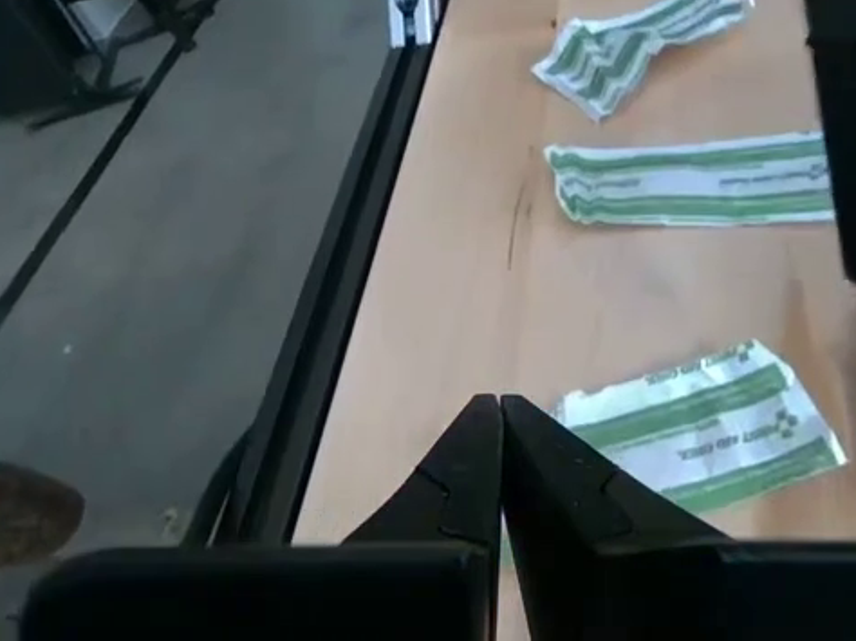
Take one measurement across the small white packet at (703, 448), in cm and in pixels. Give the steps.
True size ≈ 3.4 cm
Opposite edges: (680, 367), (720, 506)
Size in the image = √((720 - 680)² + (506 - 367)²) = 145 px
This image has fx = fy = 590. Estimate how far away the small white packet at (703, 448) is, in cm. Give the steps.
Depth = focal length · true size / size in the image = 590 · 3.4 / 145 = 13.8 cm
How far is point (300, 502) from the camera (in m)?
0.153
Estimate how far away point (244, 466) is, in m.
0.161
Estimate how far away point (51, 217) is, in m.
1.715
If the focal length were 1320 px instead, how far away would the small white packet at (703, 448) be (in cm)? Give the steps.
Depth = focal length · true size / size in the image = 1320 · 3.4 / 145 = 31.0 cm
